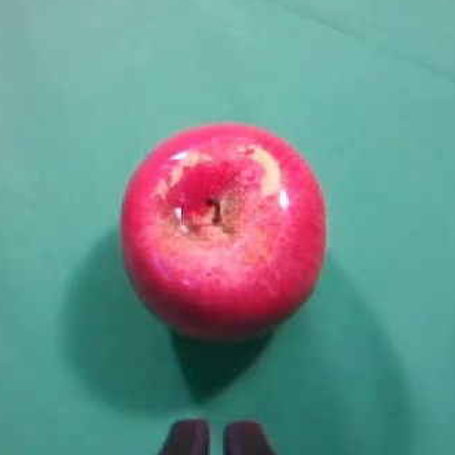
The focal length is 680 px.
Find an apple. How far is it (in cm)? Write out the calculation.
Position in the image: (222, 231)
Endpoints: (223, 124), (223, 340)
Size in pixels = 340 - 124 = 216 px
True size ≈ 7.5 cm
Distance from the camera = focal length × true size / size in pixels = 680 × 7.5 / 216 = 23.6 cm
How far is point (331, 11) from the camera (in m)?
0.310
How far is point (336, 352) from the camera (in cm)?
28.1
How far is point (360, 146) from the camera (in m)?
0.297
